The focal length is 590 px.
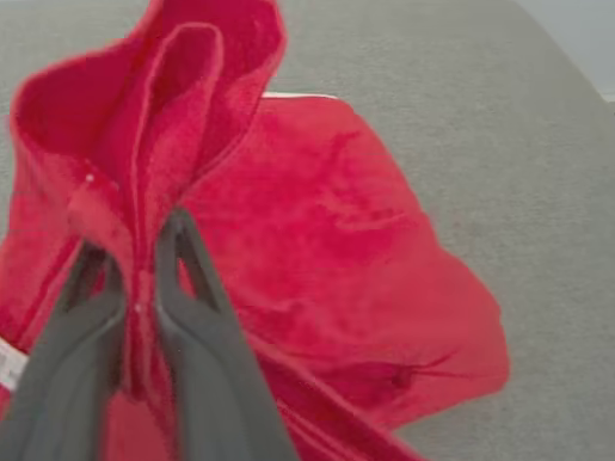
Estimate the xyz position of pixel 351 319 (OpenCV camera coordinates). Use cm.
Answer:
(1.6, 3.4, 24.7)

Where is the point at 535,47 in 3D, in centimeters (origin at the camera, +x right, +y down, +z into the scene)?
(15.4, -12.7, 43.8)

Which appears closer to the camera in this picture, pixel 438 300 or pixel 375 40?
pixel 438 300

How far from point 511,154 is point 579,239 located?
5.8 cm

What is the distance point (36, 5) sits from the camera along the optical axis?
1.244 feet

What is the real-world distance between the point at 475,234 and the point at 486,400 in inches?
3.26

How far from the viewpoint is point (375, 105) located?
36.2 centimetres

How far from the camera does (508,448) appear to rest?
26.8 cm

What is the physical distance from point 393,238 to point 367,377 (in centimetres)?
6.4

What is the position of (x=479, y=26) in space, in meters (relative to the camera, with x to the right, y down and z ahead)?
(0.120, -0.144, 0.442)

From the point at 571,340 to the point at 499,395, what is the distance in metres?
0.05

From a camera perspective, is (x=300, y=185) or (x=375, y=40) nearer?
(x=300, y=185)

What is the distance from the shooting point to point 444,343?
25.1 centimetres

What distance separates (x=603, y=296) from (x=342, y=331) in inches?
5.70

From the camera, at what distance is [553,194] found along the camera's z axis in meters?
0.35

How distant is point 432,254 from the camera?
27.4cm

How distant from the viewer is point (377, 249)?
10.69 inches

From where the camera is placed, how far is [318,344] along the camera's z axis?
23.6 centimetres

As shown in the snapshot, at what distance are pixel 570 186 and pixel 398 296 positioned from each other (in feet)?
0.50

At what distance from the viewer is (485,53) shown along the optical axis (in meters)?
0.42
